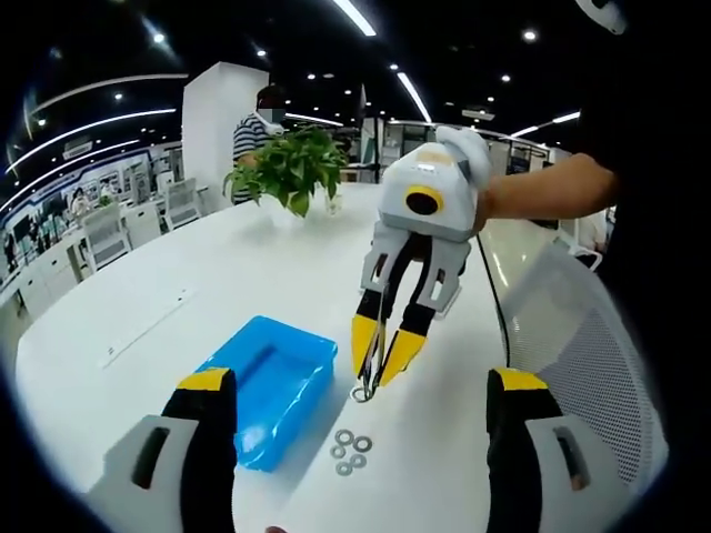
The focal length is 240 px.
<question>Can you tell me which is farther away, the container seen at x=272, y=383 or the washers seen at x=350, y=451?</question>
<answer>It would be the container.</answer>
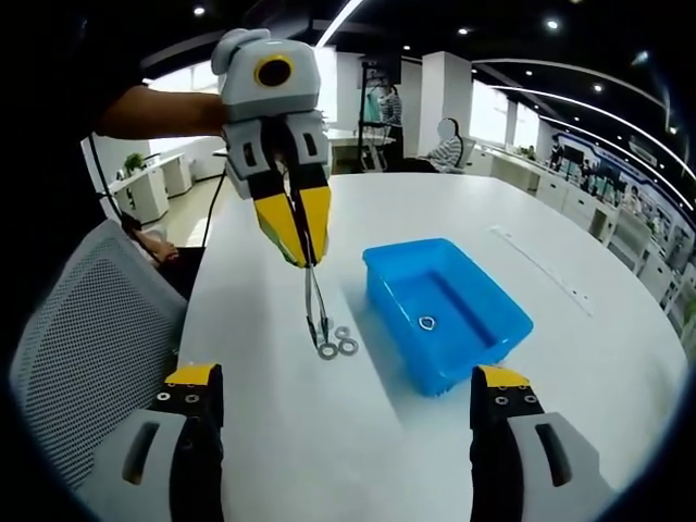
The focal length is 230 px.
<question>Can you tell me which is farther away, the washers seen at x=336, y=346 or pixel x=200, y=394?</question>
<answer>It would be the washers seen at x=336, y=346.</answer>
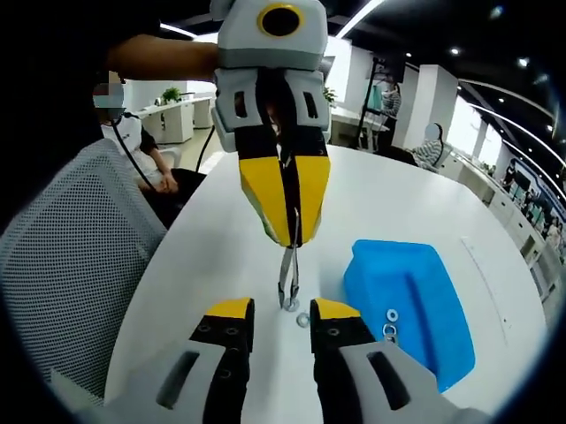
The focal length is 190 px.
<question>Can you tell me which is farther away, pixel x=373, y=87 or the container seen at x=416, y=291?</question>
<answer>It would be pixel x=373, y=87.</answer>
